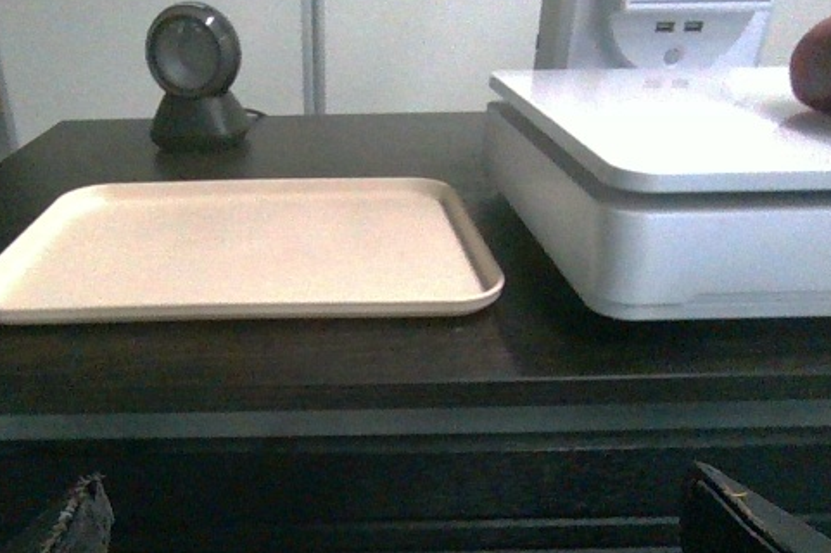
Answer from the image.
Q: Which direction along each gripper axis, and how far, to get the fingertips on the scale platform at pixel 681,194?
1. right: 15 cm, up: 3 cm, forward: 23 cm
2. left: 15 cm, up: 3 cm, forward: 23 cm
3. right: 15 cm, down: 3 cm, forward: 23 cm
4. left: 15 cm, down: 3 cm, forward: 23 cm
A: 3
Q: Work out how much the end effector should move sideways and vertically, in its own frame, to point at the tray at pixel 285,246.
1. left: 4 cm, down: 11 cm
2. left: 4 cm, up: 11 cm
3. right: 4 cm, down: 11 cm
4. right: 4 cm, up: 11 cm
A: 1
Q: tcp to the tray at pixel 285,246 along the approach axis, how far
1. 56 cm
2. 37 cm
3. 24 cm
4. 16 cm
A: 2
